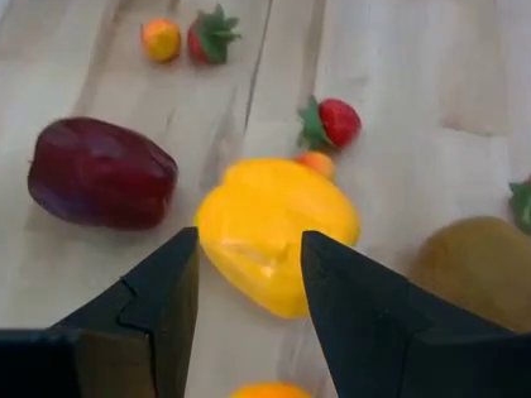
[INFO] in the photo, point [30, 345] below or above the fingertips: below
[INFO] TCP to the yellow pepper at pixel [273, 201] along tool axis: 8.6 centimetres
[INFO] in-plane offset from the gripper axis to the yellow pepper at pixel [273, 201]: 1.9 centimetres right, then 2.5 centimetres down
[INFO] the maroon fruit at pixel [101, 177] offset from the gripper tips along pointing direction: 10.7 centimetres
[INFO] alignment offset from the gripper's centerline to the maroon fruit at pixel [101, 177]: 7.0 centimetres left, then 2.0 centimetres down
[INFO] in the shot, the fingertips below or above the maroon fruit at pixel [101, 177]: below
